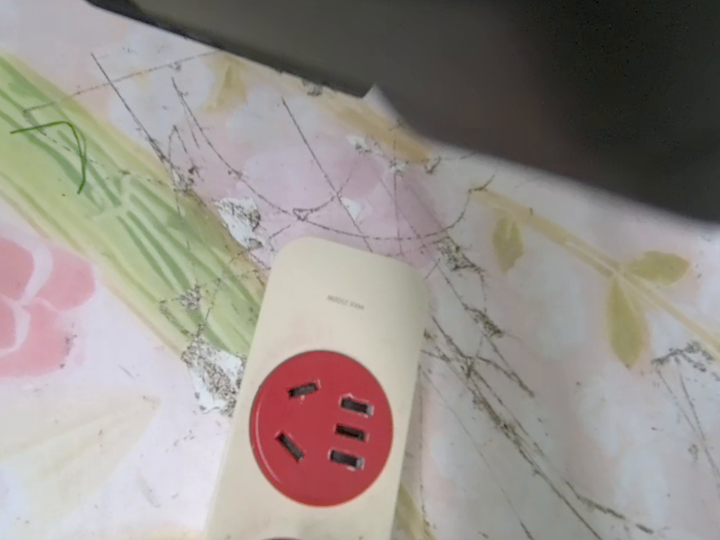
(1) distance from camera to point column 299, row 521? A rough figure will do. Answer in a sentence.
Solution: Measured from the camera, point column 299, row 521 is 11 cm away.
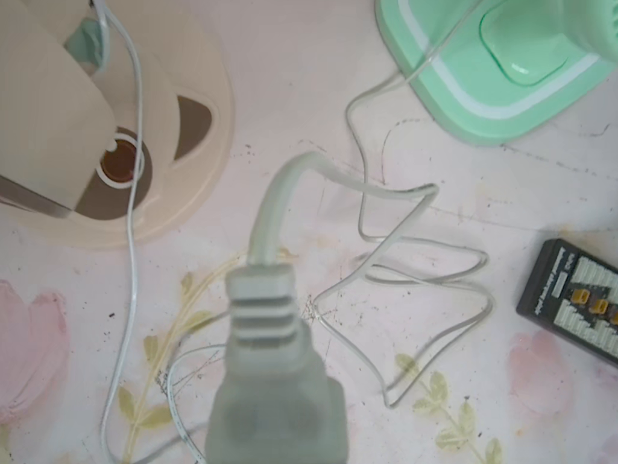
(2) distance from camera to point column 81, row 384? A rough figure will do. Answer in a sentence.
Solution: Measured from the camera, point column 81, row 384 is 34 cm away.
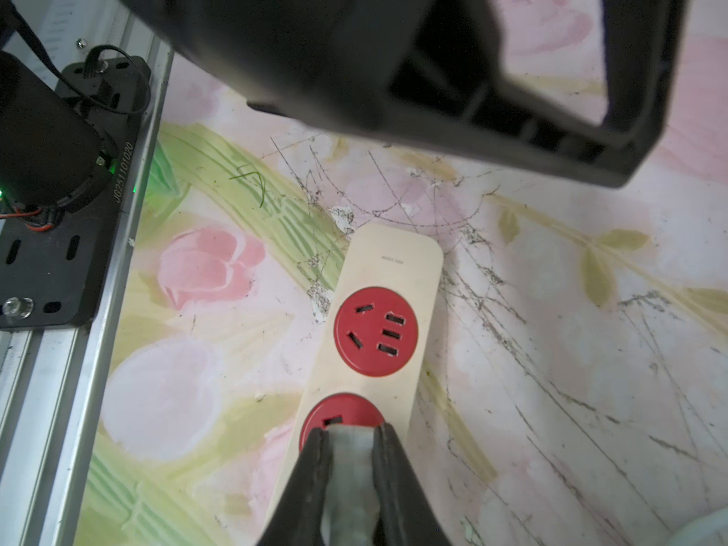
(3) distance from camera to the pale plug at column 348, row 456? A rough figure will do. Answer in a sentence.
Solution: Measured from the camera, the pale plug at column 348, row 456 is 8 cm away.
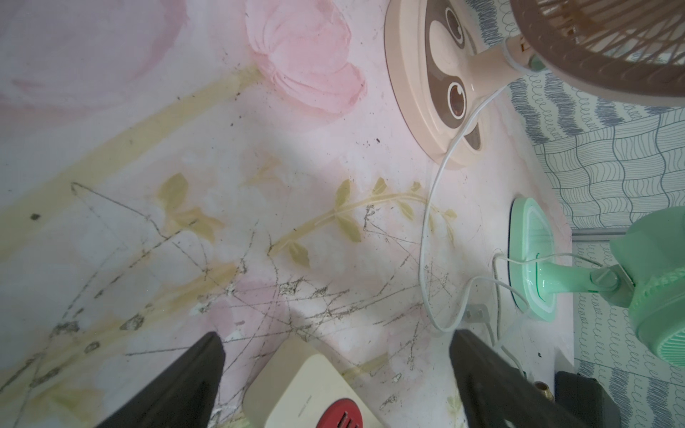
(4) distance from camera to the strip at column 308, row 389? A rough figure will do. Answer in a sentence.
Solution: Measured from the camera, the strip at column 308, row 389 is 13 cm away.
